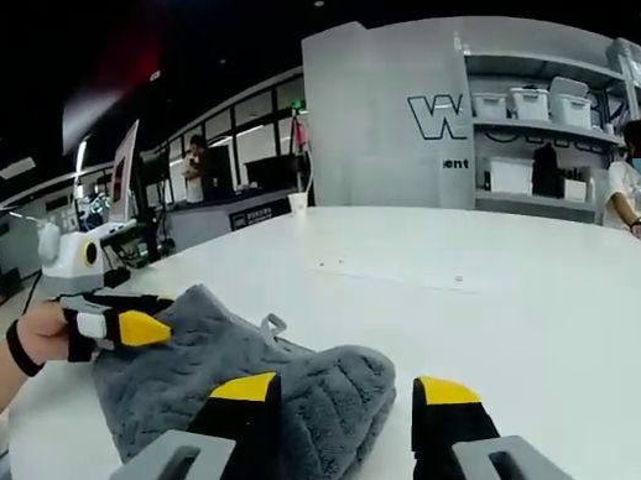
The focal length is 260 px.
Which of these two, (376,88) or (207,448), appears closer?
(207,448)

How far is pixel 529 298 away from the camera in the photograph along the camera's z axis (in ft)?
0.804

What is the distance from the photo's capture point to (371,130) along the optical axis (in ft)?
7.722

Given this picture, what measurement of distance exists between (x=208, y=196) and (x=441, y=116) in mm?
2498

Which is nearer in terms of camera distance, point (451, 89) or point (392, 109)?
point (451, 89)

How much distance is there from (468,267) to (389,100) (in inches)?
96.44

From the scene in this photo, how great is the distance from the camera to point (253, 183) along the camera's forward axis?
10.484 feet

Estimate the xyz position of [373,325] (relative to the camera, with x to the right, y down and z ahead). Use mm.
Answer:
(55, 90, 259)

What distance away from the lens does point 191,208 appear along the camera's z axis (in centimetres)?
244.6

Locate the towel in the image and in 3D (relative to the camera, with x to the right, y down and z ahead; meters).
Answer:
(238,365), at (-0.057, 0.083, 0.155)

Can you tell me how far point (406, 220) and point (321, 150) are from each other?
2.105 metres

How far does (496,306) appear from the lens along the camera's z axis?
24.8 centimetres

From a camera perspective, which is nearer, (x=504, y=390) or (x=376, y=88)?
(x=504, y=390)

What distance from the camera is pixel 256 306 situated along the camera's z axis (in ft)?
1.094

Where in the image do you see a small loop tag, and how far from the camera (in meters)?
(272, 321), 0.227 meters

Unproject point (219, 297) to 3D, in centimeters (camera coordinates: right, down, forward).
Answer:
(-15.5, 8.5, 37.1)

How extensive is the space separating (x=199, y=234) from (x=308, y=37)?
2468 mm

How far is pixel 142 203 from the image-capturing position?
62.8 centimetres

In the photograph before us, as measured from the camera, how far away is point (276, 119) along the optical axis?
364.4 centimetres
